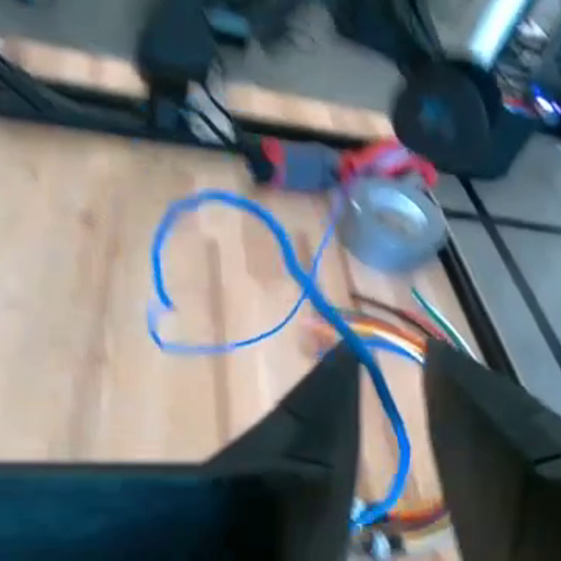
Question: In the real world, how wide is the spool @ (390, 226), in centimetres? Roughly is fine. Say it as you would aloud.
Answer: fourteen centimetres

